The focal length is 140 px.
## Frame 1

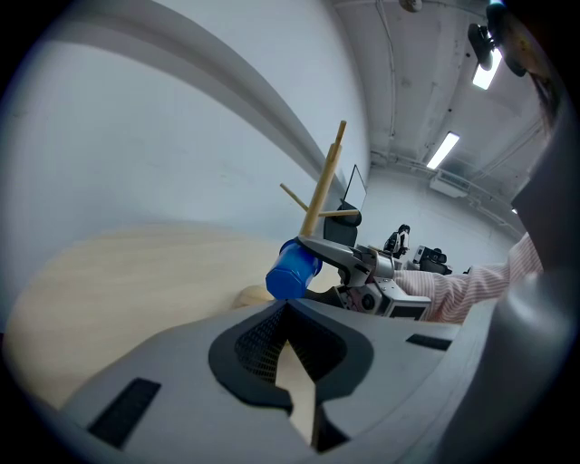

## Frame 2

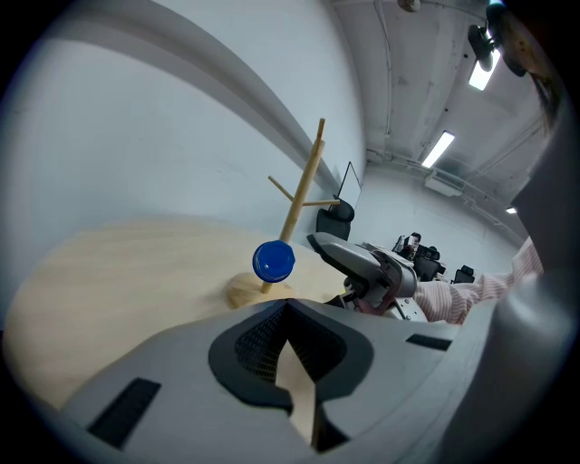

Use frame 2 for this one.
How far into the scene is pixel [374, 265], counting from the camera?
119 mm

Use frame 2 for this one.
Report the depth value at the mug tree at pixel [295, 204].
242 mm

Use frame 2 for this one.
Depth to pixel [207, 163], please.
589 mm

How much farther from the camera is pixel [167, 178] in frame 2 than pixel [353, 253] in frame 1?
280 mm

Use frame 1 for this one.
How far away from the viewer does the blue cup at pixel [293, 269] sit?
149 mm

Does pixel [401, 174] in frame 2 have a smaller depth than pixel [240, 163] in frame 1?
no

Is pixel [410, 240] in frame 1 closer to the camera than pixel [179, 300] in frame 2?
no

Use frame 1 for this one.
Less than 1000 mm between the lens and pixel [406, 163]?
no

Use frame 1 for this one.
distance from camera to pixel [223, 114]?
502 mm

